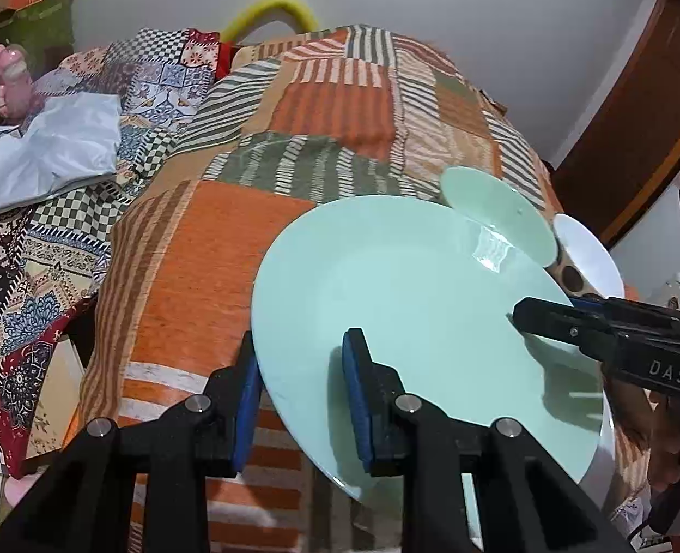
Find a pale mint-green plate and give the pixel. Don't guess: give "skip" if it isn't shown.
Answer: (422, 318)
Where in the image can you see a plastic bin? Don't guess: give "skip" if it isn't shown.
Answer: skip
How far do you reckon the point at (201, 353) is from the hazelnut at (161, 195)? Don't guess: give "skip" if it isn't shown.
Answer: skip
